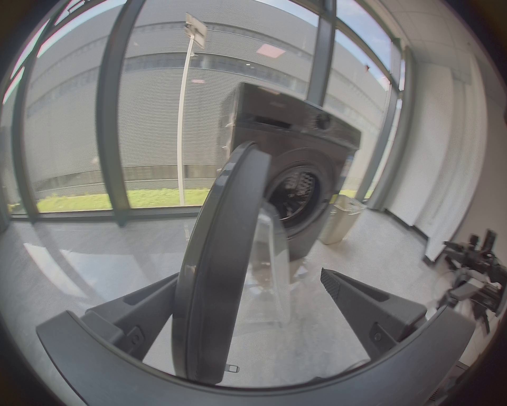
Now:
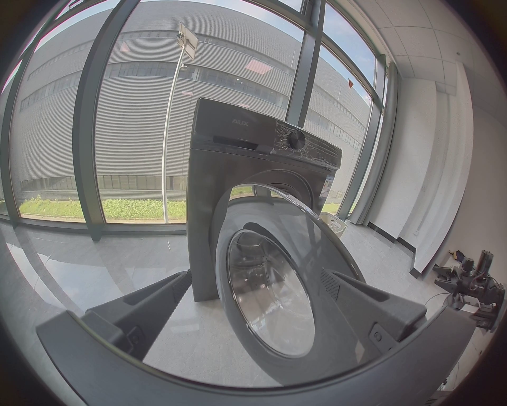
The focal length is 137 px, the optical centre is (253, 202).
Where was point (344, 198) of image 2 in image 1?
[361, 183]
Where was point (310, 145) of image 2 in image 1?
[335, 126]
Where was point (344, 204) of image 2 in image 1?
[361, 189]
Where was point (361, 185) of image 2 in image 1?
[378, 170]
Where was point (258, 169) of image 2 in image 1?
[291, 146]
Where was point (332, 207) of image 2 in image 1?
[349, 193]
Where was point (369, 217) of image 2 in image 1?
[385, 203]
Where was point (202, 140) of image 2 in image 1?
[244, 119]
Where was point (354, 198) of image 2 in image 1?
[370, 183]
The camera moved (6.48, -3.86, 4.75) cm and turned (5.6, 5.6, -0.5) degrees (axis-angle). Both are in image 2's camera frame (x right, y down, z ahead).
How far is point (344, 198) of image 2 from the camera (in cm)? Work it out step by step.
In image 1: (361, 183)
Lens distortion: too large to triangulate
Depth by eye: about 190.8 cm
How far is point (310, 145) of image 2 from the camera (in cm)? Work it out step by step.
In image 1: (335, 126)
Lens distortion: too large to triangulate
Depth by eye: about 42.3 cm
